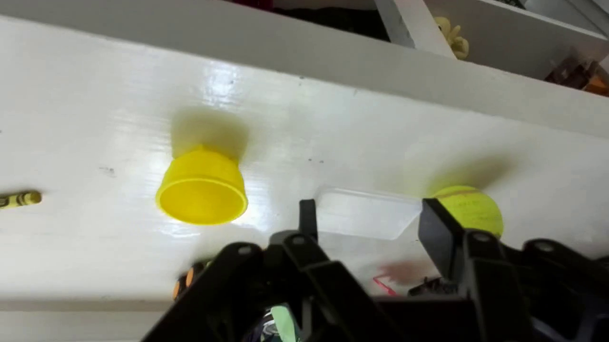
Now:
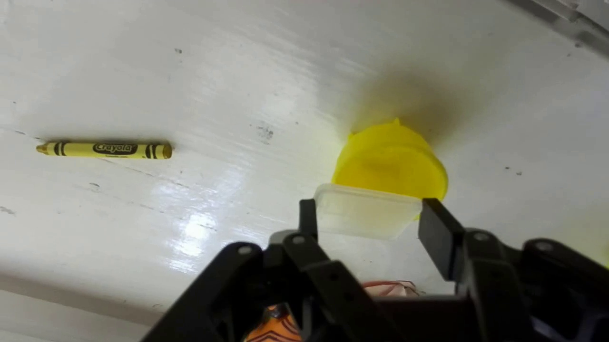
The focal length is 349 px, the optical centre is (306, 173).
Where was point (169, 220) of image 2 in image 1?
[74, 239]
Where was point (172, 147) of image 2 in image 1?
[40, 192]
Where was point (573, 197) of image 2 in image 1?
[372, 169]
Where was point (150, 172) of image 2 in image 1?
[35, 211]
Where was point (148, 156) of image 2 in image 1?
[20, 204]
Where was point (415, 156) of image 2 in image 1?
[207, 180]
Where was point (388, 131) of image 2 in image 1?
[190, 160]
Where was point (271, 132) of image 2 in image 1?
[111, 169]
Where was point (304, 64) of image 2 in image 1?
[105, 123]
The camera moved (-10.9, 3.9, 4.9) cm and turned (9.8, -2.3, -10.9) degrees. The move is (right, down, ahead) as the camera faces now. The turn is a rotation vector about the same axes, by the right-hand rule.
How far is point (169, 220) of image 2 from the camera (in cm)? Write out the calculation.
Same point in image 1: (74, 239)
Lens distortion: small
Without the rotation = (74, 239) rotated by (-9.8, 2.3, 10.9) degrees = (72, 255)
Disparity in x = 72 - 169 = -97 px
Pixels from centre = 72 - 306 = -234 px
Depth = (focal length * move right - pixels from centre * move ahead) / disparity = (349 * (-10.9) - (-234) * 4.9) / (-97) = (-3804.1 - (-1146.6)) / (-97) = -2657.5 / (-97) = 27.4 cm
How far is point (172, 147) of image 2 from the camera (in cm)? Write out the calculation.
Same point in image 1: (40, 192)
Lens distortion: small
Without the rotation = (40, 192) rotated by (-9.8, 2.3, 10.9) degrees = (54, 202)
Disparity in x = 54 - 172 = -118 px
Pixels from centre = 54 - 306 = -252 px
Depth = (focal length * move right - pixels from centre * move ahead) / disparity = (349 * (-10.9) - (-252) * 4.9) / (-118) = (-3804.1 - (-1234.8)) / (-118) = -2569.3 / (-118) = 21.8 cm
